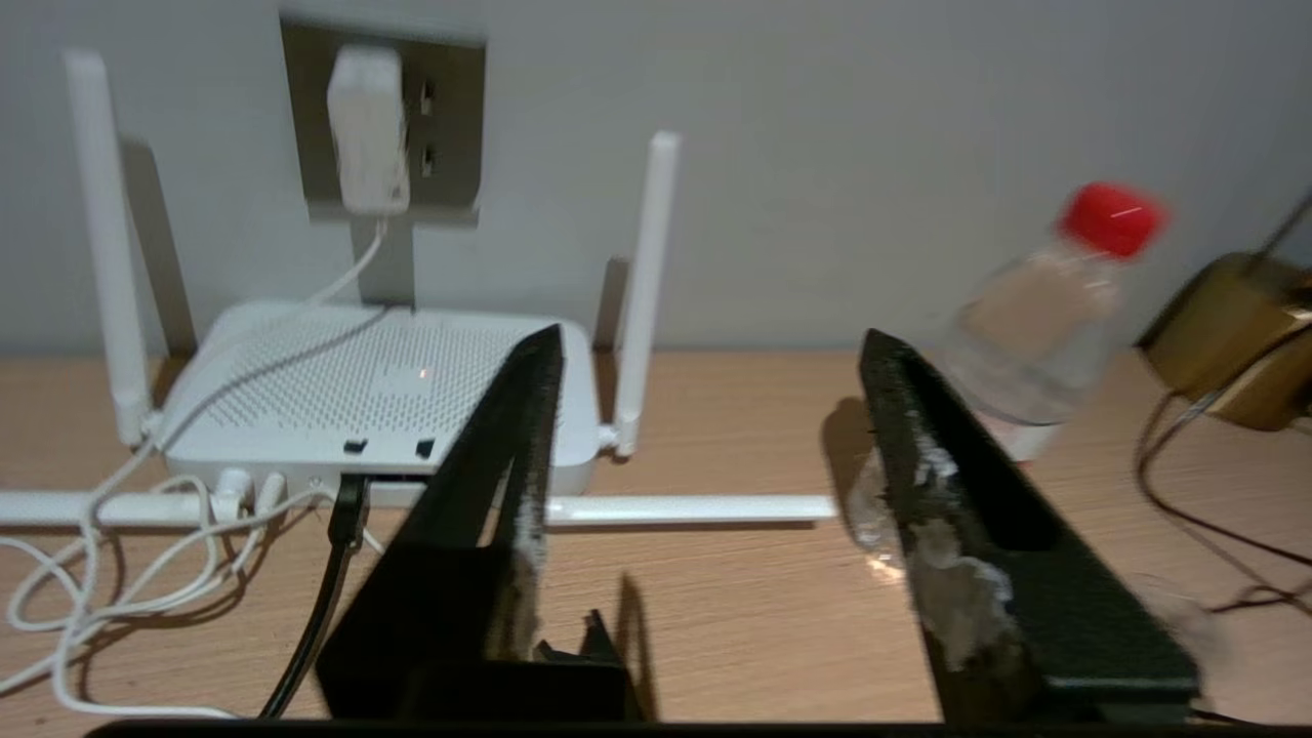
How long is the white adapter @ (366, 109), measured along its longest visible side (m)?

0.064

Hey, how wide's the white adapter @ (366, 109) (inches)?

1.0

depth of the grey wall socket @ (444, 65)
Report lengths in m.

0.285

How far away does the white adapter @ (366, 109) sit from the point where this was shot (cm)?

25.0

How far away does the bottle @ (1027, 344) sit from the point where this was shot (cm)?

27.1

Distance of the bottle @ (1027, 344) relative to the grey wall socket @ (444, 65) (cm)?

27.2

